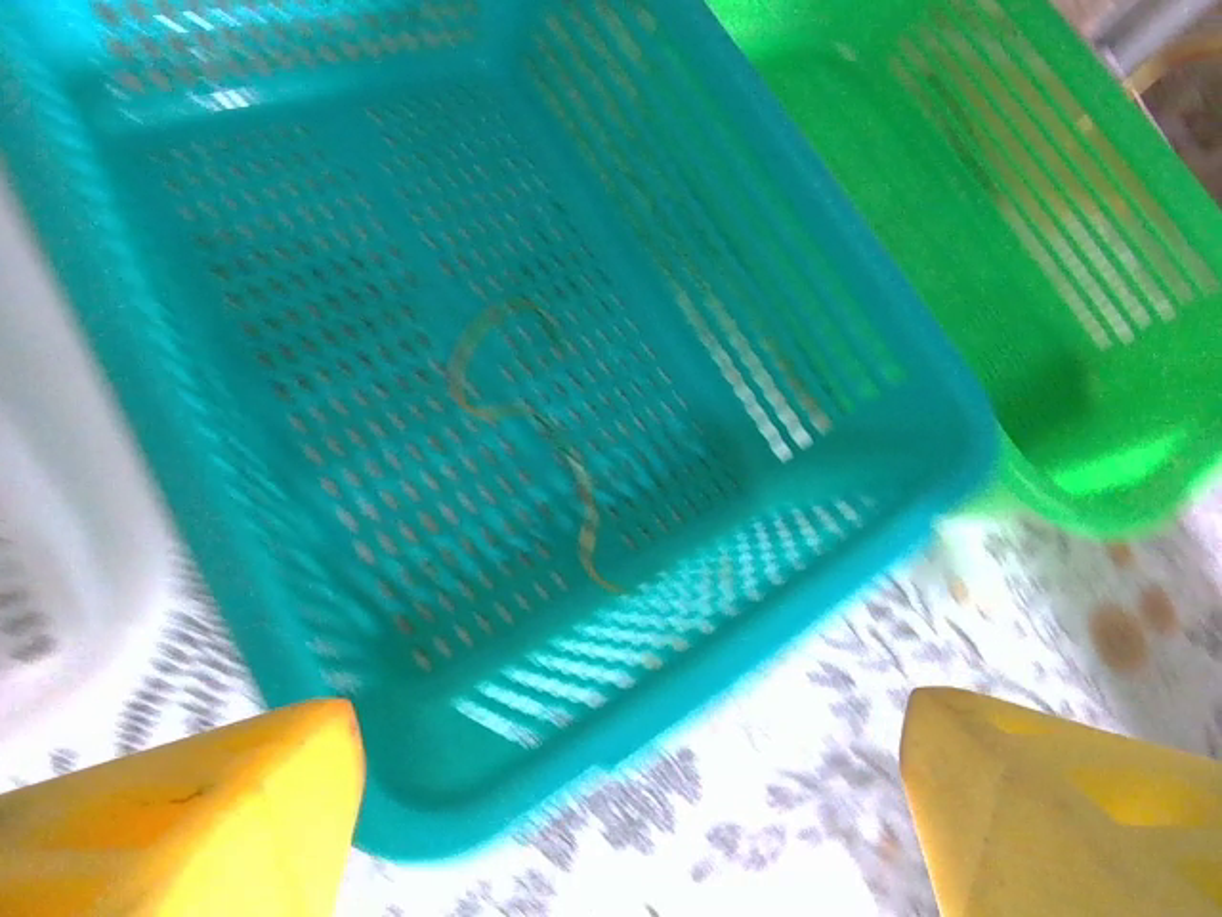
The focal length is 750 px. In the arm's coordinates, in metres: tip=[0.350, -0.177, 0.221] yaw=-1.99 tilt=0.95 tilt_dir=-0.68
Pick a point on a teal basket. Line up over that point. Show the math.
Teal basket: pixel (476, 782)
Going straight down, the gripper lands at: (489, 773)
Gap right in the image ≈ -0.002 m
Gap up in the image ≈ -0.002 m
Image right, in the arm's axes = (cos(yaw), sin(yaw)) = (cos(-1.99), sin(-1.99)) = (-0.407, -0.913)
Image up, in the arm's axes = (-sin(yaw), cos(yaw)) = (0.913, -0.407)
Move = gap right × image right + gap up × image up = -0.002 × (-0.407, -0.913) + (-0.002) × (0.913, -0.407) = (-0.001, 0.003) m
Goal = tip + move = (0.350, -0.177) + (-0.001, 0.003) = (0.349, -0.174) m
Length of the move = √((-0.001)² + 0.003²) = 0.003 m
Lined up to begin with (within 0.02 m)? 0.003 < 0.02, so yes
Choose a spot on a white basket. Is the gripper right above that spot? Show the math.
White basket: pixel (58, 535)
Going straight down, the gripper lands at: (489, 773)
Gap right in the image ≈ -0.137 m
Gap up in the image ≈ 0.078 m
Image right, in the arm's axes = (cos(yaw), sin(yaw)) = (cos(-1.99), sin(-1.99)) = (-0.407, -0.913)
Image up, in the arm's axes = (-sin(yaw), cos(yaw)) = (0.913, -0.407)
Move = gap right × image right + gap up × image up = -0.137 × (-0.407, -0.913) + 0.078 × (0.913, -0.407) = (0.127, 0.093) m
Goal = tip + move = (0.350, -0.177) + (0.127, 0.093) = (0.477, -0.084) m
Length of the move = √(0.127² + 0.093²) = 0.157 m
Lined up (within 0.02 m)? 0.157 ≥ 0.02, so no
